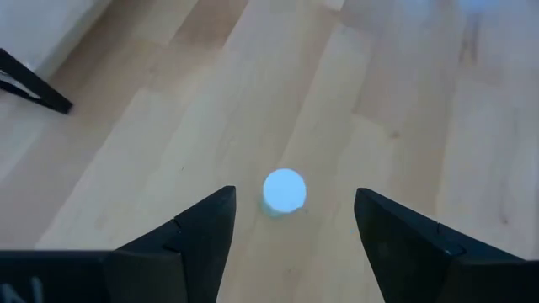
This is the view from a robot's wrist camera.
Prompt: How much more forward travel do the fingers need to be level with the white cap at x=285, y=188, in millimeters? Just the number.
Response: 51

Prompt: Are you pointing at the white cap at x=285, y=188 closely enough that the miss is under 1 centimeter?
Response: no

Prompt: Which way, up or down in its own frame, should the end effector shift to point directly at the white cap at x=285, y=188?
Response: down

